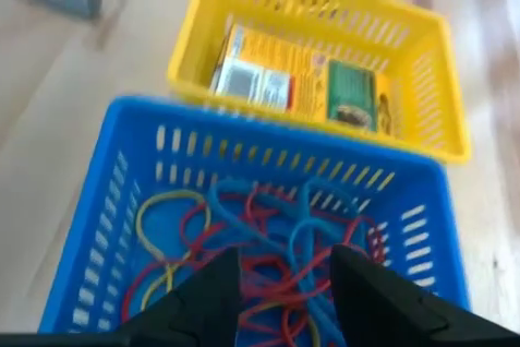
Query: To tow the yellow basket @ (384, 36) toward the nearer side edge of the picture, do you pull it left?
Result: no
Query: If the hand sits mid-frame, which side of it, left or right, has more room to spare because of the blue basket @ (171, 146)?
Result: right
